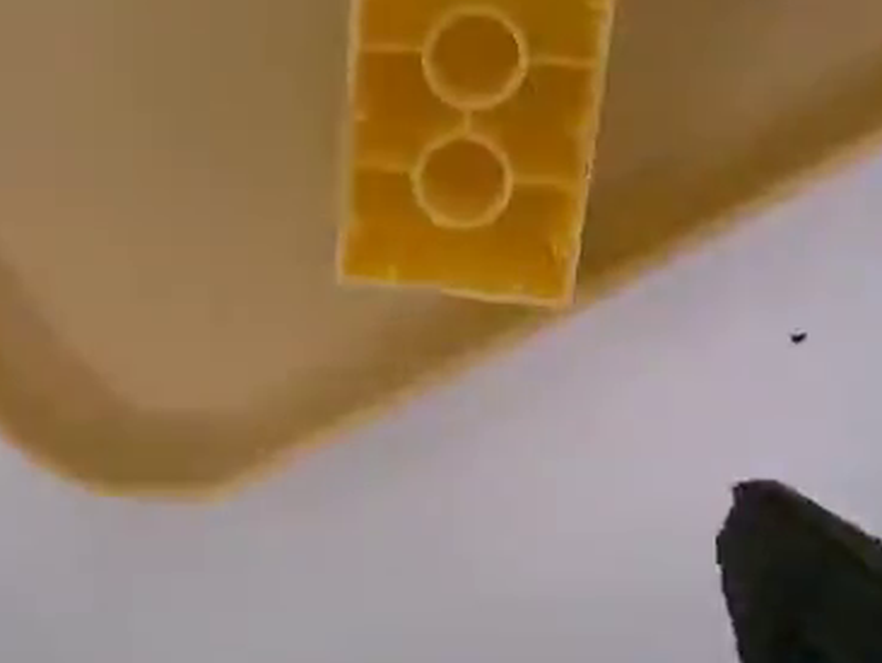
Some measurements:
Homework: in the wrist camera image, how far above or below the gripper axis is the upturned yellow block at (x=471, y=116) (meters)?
up 0.027
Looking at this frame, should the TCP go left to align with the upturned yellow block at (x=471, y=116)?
Nope
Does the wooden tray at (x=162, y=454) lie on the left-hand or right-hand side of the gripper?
left
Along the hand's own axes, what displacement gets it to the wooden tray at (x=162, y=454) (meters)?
left 0.027, down 0.045 and forward 0.063
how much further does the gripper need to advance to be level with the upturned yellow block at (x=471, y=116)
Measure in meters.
0.048
